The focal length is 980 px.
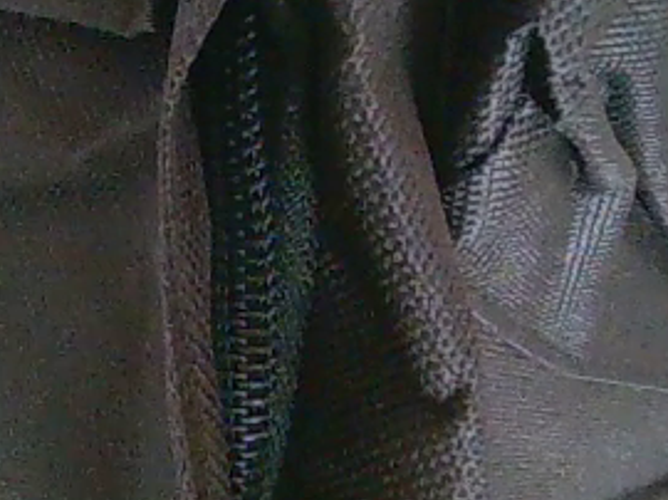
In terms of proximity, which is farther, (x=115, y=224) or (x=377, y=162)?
(x=115, y=224)

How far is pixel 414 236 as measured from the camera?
0.302 ft

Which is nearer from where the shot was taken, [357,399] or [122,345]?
[357,399]

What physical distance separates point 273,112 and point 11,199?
7.1 cm

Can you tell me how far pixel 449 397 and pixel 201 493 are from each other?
25mm

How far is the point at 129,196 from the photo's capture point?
0.140 meters

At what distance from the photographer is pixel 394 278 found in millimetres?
93

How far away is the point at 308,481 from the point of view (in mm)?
98

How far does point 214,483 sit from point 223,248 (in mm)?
21

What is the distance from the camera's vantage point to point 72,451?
13.9 centimetres

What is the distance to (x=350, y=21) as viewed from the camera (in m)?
0.089

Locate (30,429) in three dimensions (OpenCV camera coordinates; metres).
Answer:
(-0.045, 0.027, 0.141)

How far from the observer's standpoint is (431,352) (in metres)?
0.093

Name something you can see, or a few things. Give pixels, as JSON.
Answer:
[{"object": "student bag", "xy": [604, 164]}]

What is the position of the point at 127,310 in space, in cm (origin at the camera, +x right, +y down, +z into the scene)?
(-3.0, 0.9, 14.0)

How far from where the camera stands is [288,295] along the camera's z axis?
9.2 cm

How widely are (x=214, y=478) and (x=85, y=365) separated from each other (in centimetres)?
6.3
